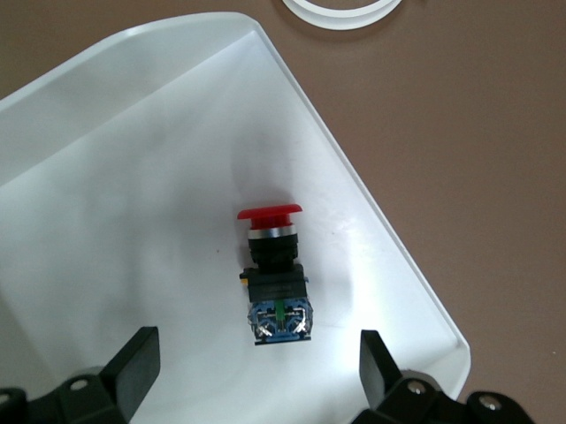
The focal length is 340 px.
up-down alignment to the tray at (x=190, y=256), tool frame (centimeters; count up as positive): 2.0
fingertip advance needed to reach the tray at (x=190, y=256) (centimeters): 8.0
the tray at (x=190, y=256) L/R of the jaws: left
